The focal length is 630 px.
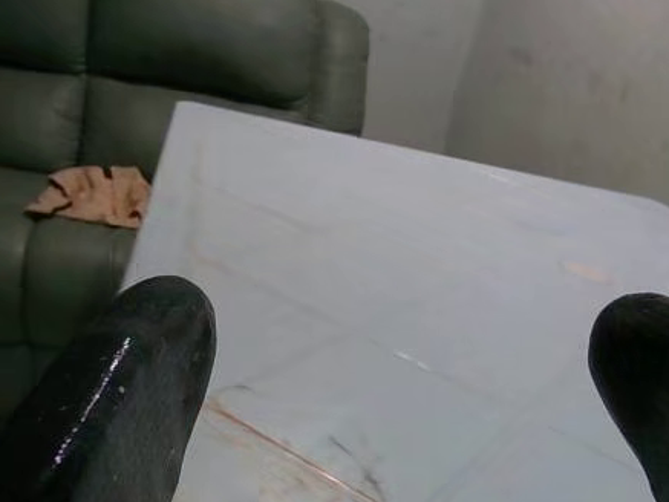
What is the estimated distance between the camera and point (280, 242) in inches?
17.89

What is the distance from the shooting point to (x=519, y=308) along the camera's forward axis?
44.8 centimetres

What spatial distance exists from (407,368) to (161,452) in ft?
0.86

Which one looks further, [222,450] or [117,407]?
[222,450]

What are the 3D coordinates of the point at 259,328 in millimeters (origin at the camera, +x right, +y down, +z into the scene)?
(-40, 41, 334)

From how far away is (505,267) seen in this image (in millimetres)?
524

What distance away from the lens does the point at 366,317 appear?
377 mm

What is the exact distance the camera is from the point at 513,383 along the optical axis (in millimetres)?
343

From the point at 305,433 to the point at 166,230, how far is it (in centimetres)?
21.1

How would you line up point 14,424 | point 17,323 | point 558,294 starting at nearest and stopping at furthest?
point 14,424 → point 558,294 → point 17,323

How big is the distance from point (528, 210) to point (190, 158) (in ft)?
1.28

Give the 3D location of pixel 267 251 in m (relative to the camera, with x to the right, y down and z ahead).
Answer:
(-0.046, 0.000, 0.433)

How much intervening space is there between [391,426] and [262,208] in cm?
27.1

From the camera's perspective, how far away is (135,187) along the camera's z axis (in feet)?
3.81

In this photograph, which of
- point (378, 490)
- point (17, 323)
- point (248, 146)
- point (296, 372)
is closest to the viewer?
point (378, 490)

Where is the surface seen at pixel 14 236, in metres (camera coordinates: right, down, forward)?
(-0.487, -0.022, 0.969)

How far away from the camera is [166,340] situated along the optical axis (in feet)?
0.27

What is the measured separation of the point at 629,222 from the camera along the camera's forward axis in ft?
2.58

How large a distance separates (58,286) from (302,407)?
793 millimetres

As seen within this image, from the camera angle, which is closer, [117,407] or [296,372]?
[117,407]

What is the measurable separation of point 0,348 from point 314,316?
0.84 m

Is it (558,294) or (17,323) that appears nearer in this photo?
(558,294)

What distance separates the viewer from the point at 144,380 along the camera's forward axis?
0.07m
